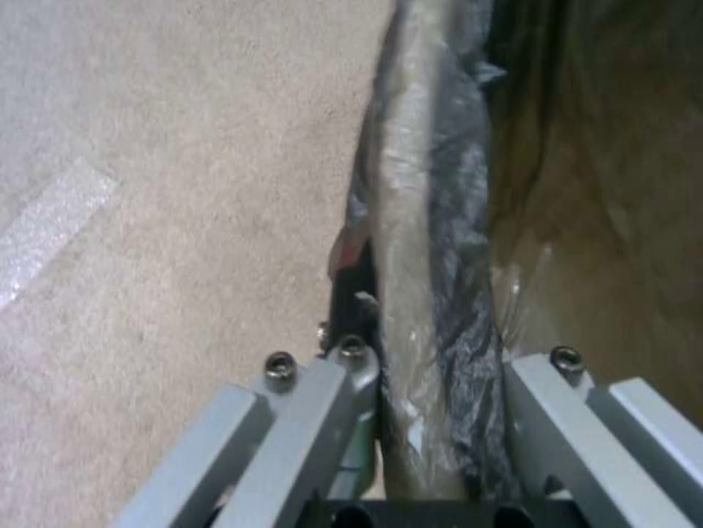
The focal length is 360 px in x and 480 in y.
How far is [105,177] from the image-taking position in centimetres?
31.6

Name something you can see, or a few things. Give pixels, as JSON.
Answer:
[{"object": "bag liner", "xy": [447, 243]}]

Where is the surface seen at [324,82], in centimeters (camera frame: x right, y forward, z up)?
(-2.9, 38.5, 15.0)

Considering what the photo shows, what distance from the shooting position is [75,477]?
24.9cm

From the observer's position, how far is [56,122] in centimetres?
32.5

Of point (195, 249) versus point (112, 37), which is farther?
point (112, 37)

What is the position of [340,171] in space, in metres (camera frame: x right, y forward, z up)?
(-0.011, 0.351, 0.071)

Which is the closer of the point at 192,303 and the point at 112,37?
the point at 192,303

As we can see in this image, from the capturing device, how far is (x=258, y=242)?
321 millimetres

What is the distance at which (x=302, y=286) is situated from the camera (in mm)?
314

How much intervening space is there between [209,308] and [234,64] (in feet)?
0.655

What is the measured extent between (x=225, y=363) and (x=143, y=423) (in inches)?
2.58

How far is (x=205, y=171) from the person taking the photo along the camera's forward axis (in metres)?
0.334

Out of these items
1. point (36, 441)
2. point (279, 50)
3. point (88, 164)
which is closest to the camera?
point (36, 441)

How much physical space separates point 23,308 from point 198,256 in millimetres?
132

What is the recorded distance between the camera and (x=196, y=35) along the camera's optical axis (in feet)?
1.230

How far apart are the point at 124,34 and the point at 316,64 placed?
197mm

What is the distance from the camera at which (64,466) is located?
0.822 feet
